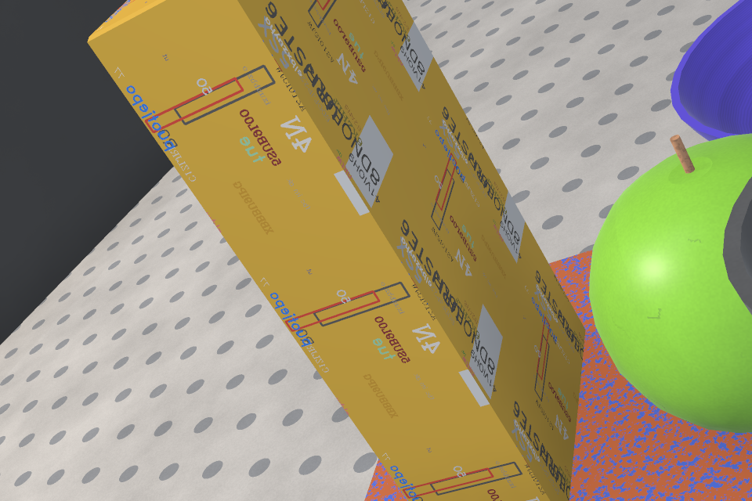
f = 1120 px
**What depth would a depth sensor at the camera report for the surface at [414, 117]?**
About 30.8 cm.

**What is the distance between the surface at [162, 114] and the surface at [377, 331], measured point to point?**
About 7.6 cm.

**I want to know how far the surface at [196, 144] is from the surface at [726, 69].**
About 24.9 cm.

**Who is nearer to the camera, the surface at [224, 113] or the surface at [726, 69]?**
The surface at [224, 113].

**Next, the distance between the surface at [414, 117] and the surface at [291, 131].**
About 6.0 cm.

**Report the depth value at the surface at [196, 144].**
About 26.4 cm.

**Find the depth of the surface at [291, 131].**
About 25.7 cm.

